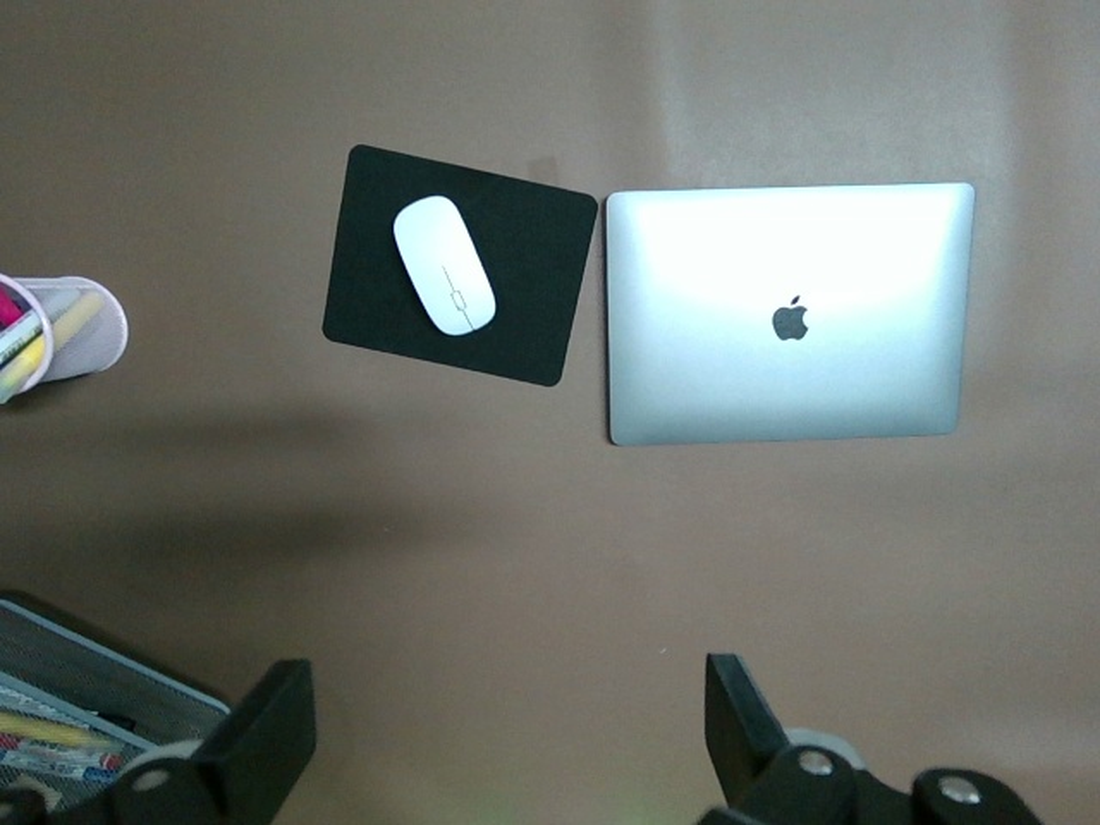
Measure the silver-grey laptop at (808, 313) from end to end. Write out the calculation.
Actual span ~ 30.0 cm
Edges: (609, 319), (964, 309)
Span in pixels = sqrt((964 - 609)**2 + (319 - 309)**2) = 355 px
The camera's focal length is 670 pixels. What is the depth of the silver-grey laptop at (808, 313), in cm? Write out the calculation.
Distance = focal length * actual span / span in pixels = 670 * 30.0 / 355 = 56.6 cm
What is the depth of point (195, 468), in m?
0.586
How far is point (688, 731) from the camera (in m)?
0.637
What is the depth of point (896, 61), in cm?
52.4
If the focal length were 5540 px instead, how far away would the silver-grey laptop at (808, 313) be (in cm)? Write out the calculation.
Distance = focal length * actual span / span in pixels = 5540 * 30.0 / 355 = 468.2 cm
